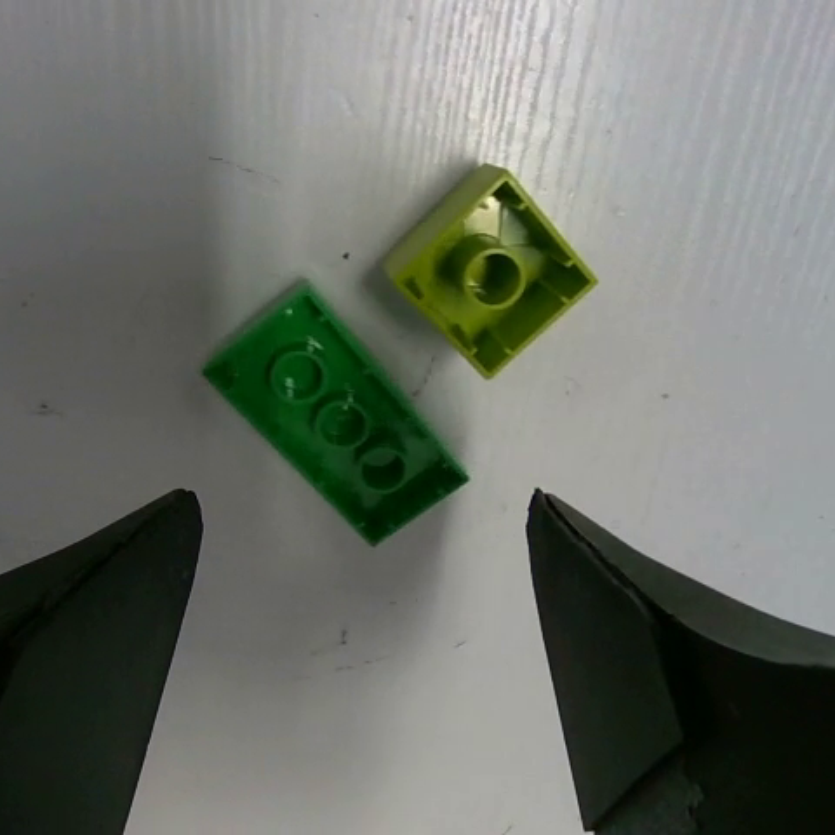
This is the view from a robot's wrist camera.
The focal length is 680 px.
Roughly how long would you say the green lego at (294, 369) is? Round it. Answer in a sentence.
It's 6 cm long.
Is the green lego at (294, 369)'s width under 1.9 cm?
No.
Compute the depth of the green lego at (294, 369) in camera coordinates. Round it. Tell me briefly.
Somewhere near 16 cm.
